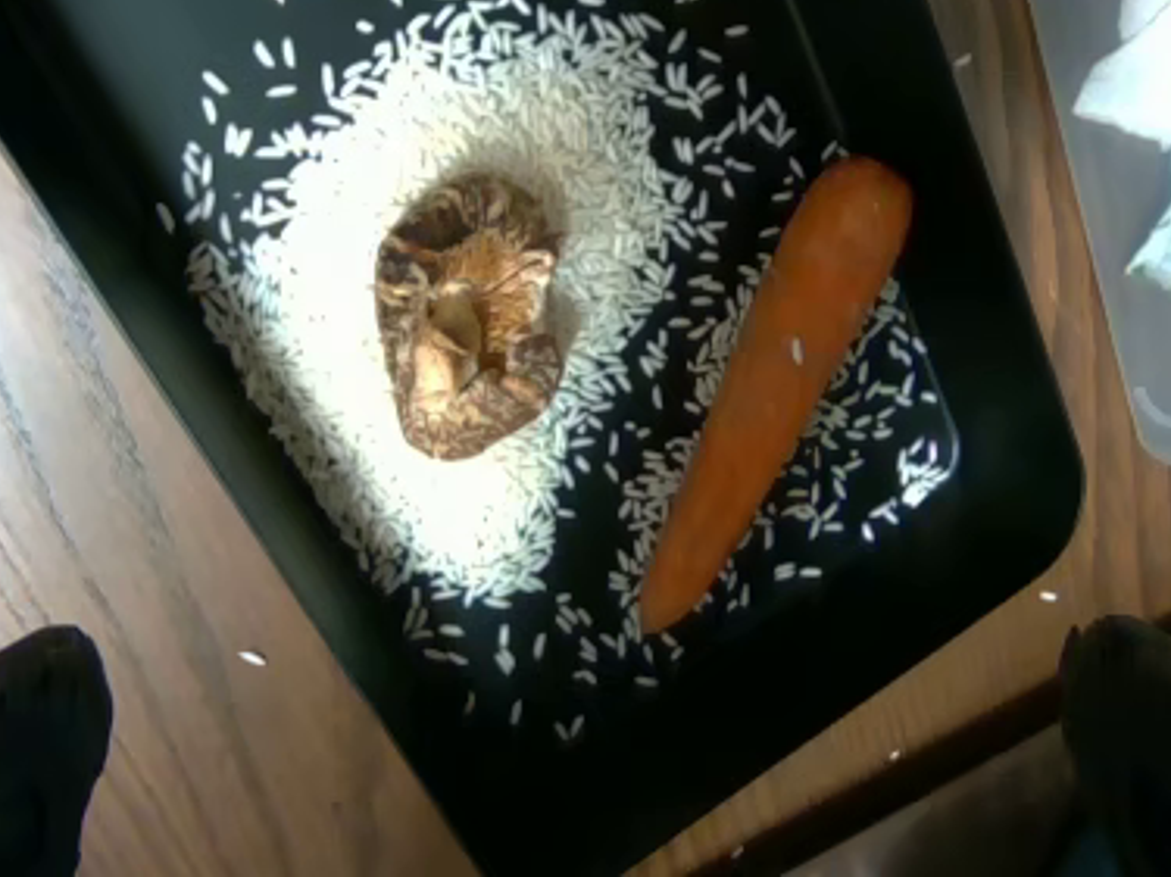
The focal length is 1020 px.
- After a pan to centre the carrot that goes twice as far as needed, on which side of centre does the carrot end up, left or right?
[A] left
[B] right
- [A] left
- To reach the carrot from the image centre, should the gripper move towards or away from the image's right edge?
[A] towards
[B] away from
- [A] towards
